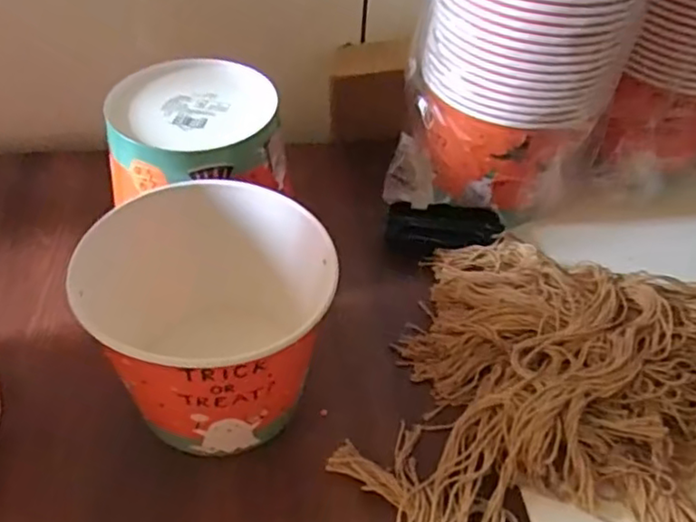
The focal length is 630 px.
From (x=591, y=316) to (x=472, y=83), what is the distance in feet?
0.709

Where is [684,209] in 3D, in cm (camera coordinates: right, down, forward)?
(35.3, -5.4, 66.4)

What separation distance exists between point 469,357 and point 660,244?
287 mm

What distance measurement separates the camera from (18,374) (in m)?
0.494

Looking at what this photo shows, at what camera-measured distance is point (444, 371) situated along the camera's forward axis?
0.501 meters

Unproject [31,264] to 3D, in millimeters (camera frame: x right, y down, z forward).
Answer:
(-293, 3, 587)

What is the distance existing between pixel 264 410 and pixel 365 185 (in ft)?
1.092

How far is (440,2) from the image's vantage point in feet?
1.716

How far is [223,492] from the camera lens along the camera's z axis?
1.440 ft

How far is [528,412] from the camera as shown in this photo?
438 millimetres

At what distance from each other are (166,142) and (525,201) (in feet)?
1.138

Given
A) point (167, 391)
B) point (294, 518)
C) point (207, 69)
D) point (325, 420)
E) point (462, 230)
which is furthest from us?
point (462, 230)

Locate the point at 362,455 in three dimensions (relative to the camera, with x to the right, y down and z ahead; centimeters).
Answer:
(1.0, 14.2, 46.2)

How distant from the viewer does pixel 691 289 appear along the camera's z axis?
1.761 ft

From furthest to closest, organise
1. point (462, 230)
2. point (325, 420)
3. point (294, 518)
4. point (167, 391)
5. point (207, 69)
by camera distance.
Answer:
point (462, 230)
point (207, 69)
point (325, 420)
point (294, 518)
point (167, 391)

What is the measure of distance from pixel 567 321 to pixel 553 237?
0.177 m

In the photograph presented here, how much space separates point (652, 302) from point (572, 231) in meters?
0.163

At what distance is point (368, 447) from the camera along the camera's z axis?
0.467m

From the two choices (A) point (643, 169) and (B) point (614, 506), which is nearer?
(B) point (614, 506)

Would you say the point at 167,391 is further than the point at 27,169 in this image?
No

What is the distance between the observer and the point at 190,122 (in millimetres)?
495

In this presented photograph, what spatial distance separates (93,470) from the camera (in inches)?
17.58
